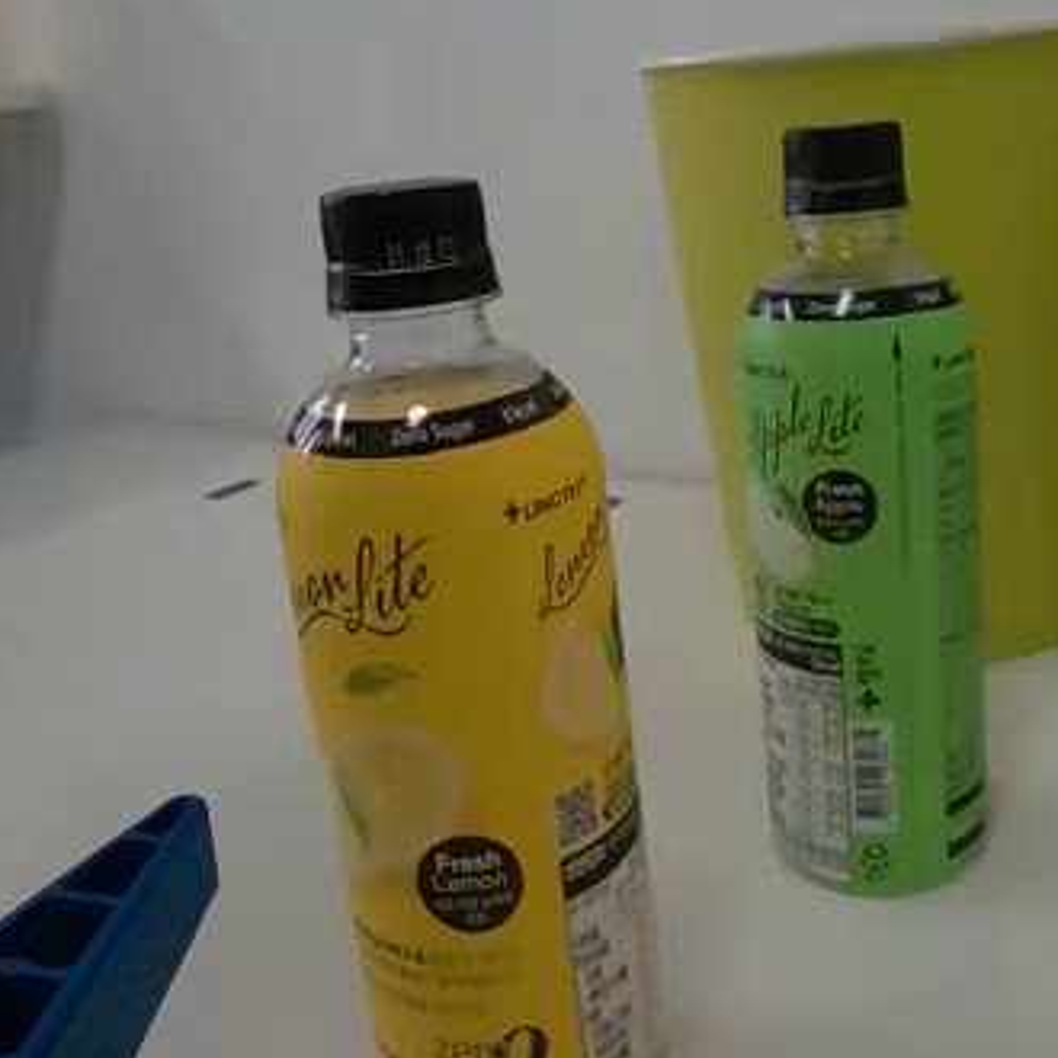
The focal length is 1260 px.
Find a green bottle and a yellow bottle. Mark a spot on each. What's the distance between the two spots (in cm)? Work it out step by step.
Green bottle: pixel (857, 383), depth ≈ 30.2 cm
Yellow bottle: pixel (444, 533), depth ≈ 21.7 cm
Difference in the image plane ≈ 8.9 cm
Depth difference = 30.2 - 21.7 = 8.5 cm
Straight-line distance = √(difference in the image plane² + depth difference²) = √(8.9² + 8.5²) = 12.3 cm
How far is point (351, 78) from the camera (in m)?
0.77
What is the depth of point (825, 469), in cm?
31.1
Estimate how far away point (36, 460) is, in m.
0.93
